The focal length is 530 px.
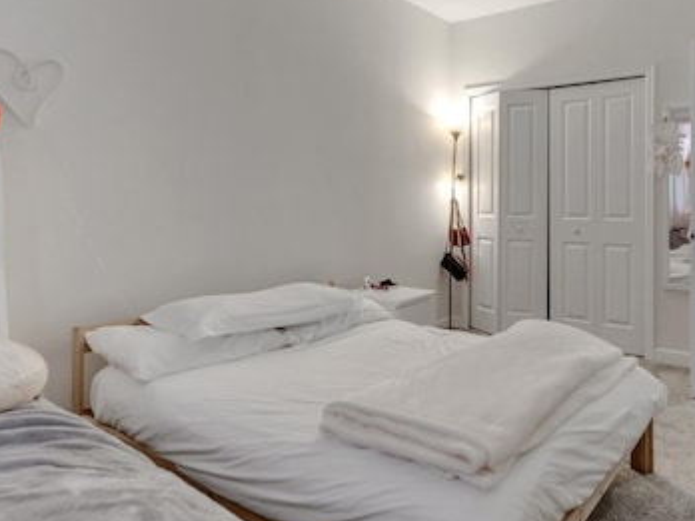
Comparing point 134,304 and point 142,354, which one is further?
point 134,304

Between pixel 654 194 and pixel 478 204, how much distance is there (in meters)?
1.49

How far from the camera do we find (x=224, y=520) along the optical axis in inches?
45.1

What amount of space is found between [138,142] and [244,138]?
573 mm

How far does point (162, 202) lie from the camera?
2855 millimetres

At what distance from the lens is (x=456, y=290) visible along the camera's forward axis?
472 centimetres

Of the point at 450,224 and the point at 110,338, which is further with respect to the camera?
the point at 450,224

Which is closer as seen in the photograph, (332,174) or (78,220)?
(78,220)

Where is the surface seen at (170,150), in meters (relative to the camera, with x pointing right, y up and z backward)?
(-0.84, 0.57, -2.86)

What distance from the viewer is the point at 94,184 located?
8.66 ft

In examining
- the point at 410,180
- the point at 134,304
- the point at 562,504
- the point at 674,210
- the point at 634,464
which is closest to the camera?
the point at 562,504

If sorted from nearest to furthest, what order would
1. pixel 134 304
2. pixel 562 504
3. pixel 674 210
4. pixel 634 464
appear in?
pixel 562 504, pixel 634 464, pixel 134 304, pixel 674 210

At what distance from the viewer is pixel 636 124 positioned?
11.6 feet

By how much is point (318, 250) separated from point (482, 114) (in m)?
1.96

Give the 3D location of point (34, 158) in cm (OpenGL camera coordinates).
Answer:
(-123, 44, -246)

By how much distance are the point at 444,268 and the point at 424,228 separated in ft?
1.46

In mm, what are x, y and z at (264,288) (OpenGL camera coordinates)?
(-438, -141, -3285)

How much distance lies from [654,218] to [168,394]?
320cm

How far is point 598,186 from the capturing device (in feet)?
12.5

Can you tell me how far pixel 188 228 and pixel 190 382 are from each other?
100 cm

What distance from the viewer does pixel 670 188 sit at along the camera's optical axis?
338 centimetres

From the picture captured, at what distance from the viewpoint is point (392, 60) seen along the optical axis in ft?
13.0

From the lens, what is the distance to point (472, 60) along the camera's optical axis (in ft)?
14.6
